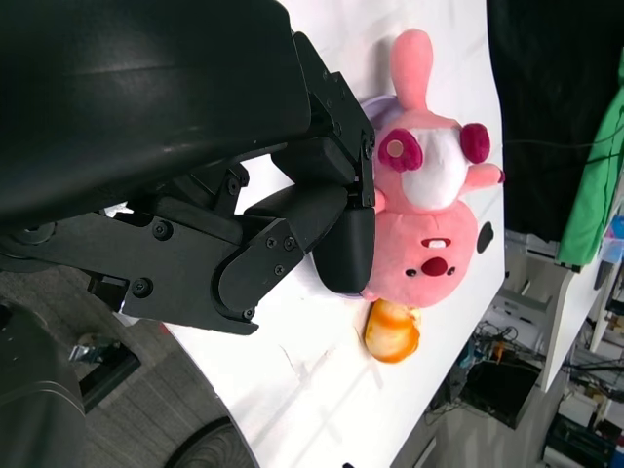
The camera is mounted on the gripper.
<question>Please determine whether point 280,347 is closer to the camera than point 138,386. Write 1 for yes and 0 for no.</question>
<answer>1</answer>
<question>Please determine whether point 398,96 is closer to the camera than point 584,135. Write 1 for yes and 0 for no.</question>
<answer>1</answer>
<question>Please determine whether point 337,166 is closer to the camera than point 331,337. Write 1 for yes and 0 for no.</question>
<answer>1</answer>
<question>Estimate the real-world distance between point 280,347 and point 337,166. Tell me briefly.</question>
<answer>About 11 inches.</answer>
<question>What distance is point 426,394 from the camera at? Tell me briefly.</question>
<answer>28 inches.</answer>
